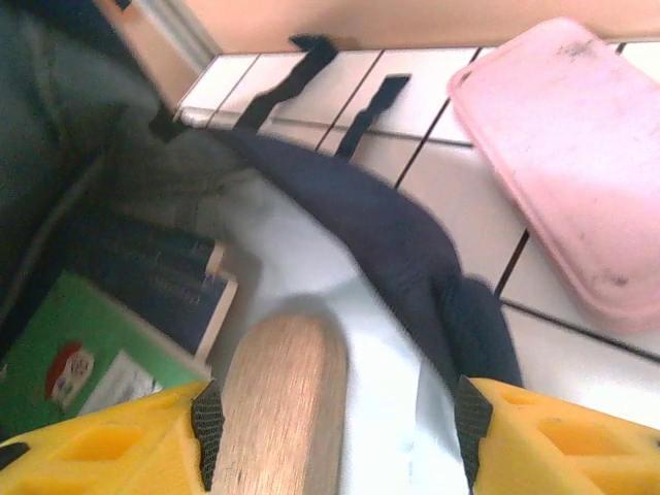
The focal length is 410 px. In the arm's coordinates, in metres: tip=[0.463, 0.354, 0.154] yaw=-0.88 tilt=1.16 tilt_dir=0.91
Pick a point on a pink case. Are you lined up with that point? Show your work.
Pink case: pixel (562, 116)
Where the gripper would land, going straight down: (468, 478)
Error right in the picture ≈ 0.097 m
Error up in the picture ≈ 0.170 m
Picture right, in the arm's axes = (cos(yaw), sin(yaw)) = (cos(-0.88), sin(-0.88)) = (0.637, -0.771)
Picture up, in the arm's axes = (-sin(yaw), cos(yaw)) = (0.771, 0.637)
Move = error right * picture right + error up * picture up = 0.097 * (0.637, -0.771) + 0.170 * (0.771, 0.637) = (0.193, 0.034) m
New position = tip + move = (0.463, 0.354) + (0.193, 0.034) = (0.656, 0.388) m
Length of the move = sqrt(0.193^2 + 0.034^2) = 0.196 m
Lined up (within 0.02 m)? 0.196 >= 0.02, so no
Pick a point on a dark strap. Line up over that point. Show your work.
Dark strap: pixel (393, 85)
Where the gripper would land, going straight down: (468, 478)
Error right in the picture ≈ 0.001 m
Error up in the picture ≈ 0.303 m
Picture right, in the arm's axes = (cos(yaw), sin(yaw)) = (cos(-0.88), sin(-0.88)) = (0.637, -0.771)
Picture up, in the arm's axes = (-sin(yaw), cos(yaw)) = (0.771, 0.637)
Move = error right * picture right + error up * picture up = 0.001 * (0.637, -0.771) + 0.303 * (0.771, 0.637) = (0.234, 0.192) m
New position = tip + move = (0.463, 0.354) + (0.234, 0.192) = (0.697, 0.546) m
Length of the move = sqrt(0.234^2 + 0.192^2) = 0.303 m
Lined up already (within 0.02 m)? 0.303 >= 0.02, so no
